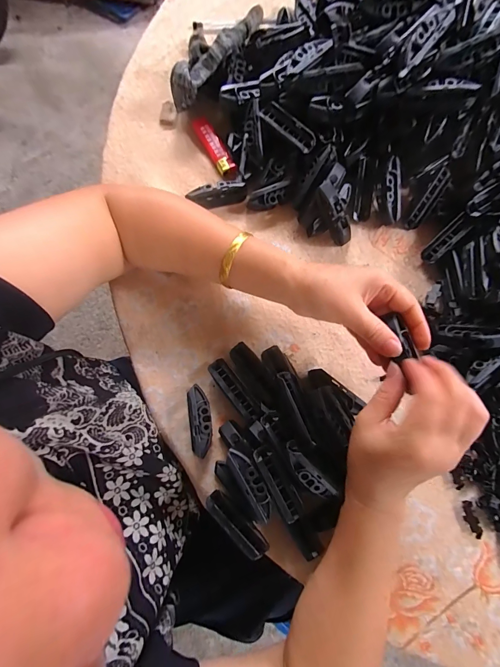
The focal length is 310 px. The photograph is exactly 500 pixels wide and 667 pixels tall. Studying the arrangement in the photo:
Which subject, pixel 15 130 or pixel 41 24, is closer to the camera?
pixel 15 130

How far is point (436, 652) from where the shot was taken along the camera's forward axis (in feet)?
0.88

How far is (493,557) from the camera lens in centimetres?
28.7

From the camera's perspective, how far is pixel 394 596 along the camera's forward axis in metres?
0.28

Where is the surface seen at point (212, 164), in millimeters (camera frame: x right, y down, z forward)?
(-45, -203, 393)

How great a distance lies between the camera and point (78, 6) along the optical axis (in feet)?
4.74

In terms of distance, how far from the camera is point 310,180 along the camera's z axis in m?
0.36

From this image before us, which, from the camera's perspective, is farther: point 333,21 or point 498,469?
point 333,21

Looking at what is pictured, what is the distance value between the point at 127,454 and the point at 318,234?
1.007ft

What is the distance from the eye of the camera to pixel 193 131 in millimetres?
403

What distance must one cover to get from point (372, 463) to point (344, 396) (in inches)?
3.33

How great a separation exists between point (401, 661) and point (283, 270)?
1.23m

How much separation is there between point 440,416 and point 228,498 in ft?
0.67

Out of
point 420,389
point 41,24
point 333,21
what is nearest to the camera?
point 420,389

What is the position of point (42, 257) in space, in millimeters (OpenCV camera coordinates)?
(-160, -58, 252)

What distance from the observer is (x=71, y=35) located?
1417 millimetres

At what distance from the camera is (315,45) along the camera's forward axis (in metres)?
0.35

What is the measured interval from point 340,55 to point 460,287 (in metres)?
0.27

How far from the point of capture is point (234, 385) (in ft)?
1.05

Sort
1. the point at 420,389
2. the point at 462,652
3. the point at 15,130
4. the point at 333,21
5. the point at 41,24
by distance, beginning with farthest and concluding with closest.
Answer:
1. the point at 41,24
2. the point at 15,130
3. the point at 333,21
4. the point at 462,652
5. the point at 420,389

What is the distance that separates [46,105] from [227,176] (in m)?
1.44

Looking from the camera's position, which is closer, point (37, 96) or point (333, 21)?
point (333, 21)

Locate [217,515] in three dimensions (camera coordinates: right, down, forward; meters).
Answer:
(-0.031, 0.175, 0.290)
